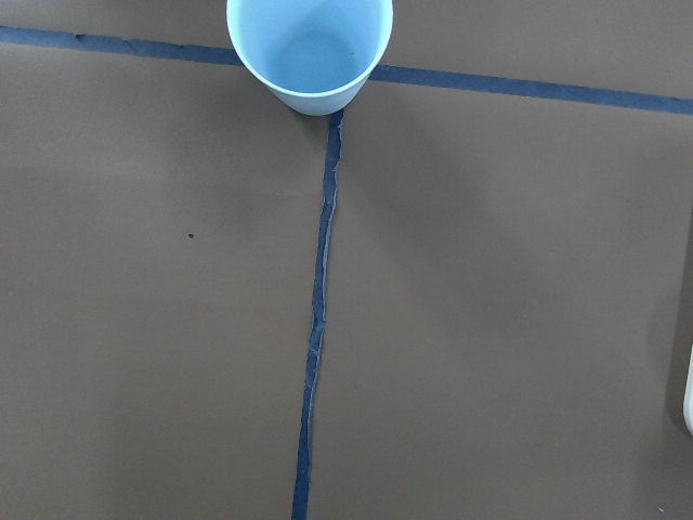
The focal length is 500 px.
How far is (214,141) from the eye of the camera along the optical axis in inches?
12.35

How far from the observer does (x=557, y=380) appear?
32.8 cm

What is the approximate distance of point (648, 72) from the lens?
1.049 feet

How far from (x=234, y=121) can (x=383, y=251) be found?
0.406ft

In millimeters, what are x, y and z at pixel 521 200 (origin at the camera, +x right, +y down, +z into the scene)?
(111, -40, 321)

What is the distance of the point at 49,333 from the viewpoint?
12.45 inches

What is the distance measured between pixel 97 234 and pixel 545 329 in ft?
0.95

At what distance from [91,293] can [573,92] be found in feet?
1.08

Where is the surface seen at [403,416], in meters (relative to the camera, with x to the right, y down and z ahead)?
(0.036, 0.099, 0.325)

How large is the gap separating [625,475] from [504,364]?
0.11 metres

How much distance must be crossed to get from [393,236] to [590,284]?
0.432 ft

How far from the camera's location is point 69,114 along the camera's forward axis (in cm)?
31.0

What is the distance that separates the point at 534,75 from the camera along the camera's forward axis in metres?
0.32

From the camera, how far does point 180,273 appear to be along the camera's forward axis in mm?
317

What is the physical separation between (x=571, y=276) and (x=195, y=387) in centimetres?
25.1

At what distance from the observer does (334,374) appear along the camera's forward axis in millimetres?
323

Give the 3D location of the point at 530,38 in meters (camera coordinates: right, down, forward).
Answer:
(0.115, -0.141, 0.316)

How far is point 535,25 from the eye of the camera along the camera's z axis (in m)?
0.32
